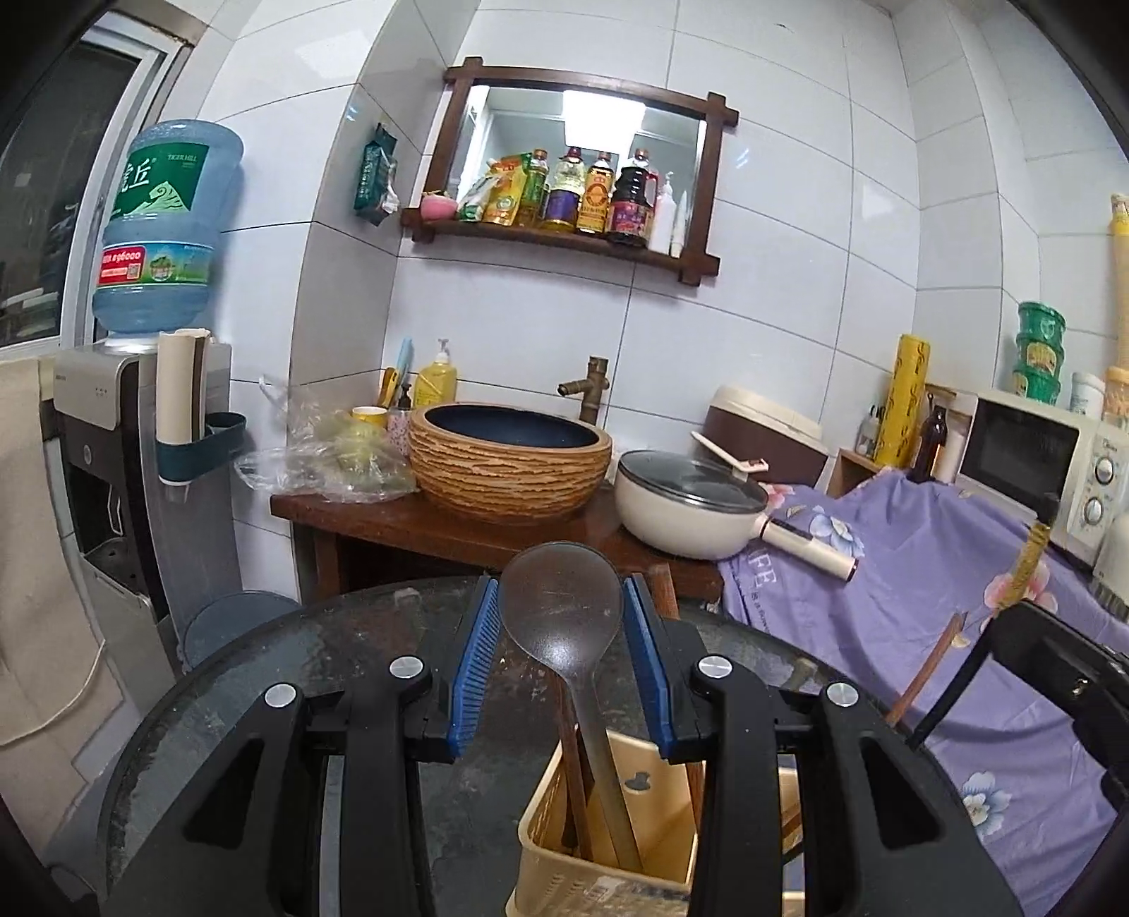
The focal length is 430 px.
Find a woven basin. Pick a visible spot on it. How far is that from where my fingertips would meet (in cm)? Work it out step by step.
Where the fingertips would meet: pixel (562, 587), depth: about 13.1 cm
Woven basin: pixel (495, 463), depth: about 64.8 cm
Forward = object depth - fingertip depth = 64.8 - 13.1 = 51.7 cm
Right of the fingertips: about -10.2 cm
Down from the fingertips: about -5.2 cm
Straight-line distance = sqrt(forward^2 + right^2 + down^2) = sqrt(51.7^2 + (-10.2)^2 + (-5.2)^2) = 53.0 cm
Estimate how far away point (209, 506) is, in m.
0.64
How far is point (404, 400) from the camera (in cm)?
95.6
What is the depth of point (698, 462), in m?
0.83
